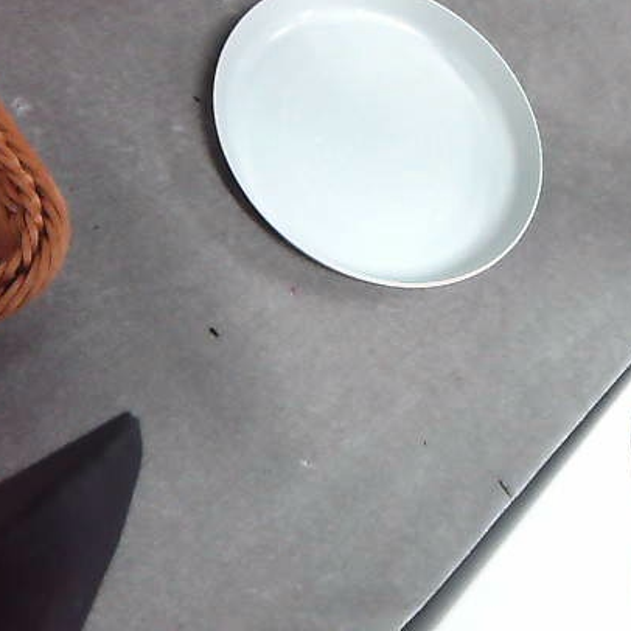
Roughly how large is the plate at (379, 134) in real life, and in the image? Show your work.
Actual size ≈ 18.8 cm
Edges: (236, 26), (520, 238)
Size in the image = √((520 - 236)² + (238 - 26)²) = 354 px
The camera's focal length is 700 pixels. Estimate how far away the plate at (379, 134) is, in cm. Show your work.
Depth = focal length × actual size / size in the image = 700 × 18.8 / 354 = 37.2 cm
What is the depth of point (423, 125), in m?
0.406
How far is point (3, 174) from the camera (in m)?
0.254
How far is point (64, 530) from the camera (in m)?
0.098
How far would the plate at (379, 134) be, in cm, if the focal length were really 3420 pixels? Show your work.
Depth = focal length × actual size / size in the image = 3420 × 18.8 / 354 = 181.6 cm
